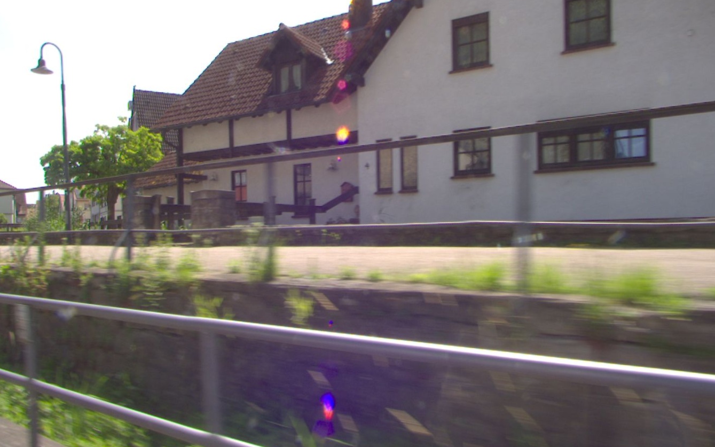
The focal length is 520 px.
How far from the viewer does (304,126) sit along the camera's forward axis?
16.1m

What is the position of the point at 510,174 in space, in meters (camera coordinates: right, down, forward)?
(3.65, -1.12, 12.83)

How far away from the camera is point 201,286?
14.1ft

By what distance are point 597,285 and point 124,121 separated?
2741cm

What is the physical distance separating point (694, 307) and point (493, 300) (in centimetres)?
95

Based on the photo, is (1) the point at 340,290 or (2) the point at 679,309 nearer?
(2) the point at 679,309

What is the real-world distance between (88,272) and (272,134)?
11613 mm

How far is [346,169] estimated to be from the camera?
16.6 meters

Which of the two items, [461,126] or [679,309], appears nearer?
[679,309]

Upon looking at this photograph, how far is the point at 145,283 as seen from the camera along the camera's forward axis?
466 centimetres

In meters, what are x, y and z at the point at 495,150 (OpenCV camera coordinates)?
(3.34, -1.70, 13.00)

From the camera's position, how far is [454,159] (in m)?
13.5

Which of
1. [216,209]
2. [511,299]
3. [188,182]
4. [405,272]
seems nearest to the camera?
[511,299]

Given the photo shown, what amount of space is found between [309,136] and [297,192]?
2461 millimetres

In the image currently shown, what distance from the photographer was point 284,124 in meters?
16.5

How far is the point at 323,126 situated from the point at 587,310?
13598 mm

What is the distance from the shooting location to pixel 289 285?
3870 millimetres

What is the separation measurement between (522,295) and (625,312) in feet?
1.65

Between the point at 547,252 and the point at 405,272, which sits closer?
the point at 405,272

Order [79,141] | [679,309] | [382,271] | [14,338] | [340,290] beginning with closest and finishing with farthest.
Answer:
[679,309] < [340,290] < [382,271] < [14,338] < [79,141]

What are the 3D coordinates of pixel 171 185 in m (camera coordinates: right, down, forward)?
(-7.71, -1.51, 21.32)

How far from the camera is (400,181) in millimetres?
14235

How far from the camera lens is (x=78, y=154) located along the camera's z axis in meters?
24.6
